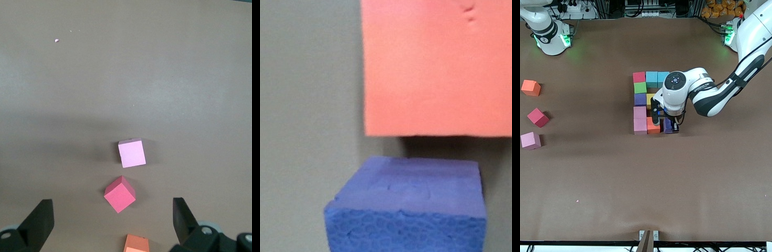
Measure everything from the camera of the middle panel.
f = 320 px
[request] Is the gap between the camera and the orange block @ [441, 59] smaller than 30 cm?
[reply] Yes.
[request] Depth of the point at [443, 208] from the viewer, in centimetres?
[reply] Looks like 11.5 cm.
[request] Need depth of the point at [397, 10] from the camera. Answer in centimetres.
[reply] Looks like 12.4 cm.
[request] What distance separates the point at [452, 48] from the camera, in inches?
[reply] About 4.8 in.
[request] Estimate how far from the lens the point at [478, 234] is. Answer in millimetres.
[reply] 108 mm, roughly.
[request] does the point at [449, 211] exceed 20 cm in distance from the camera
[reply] No.
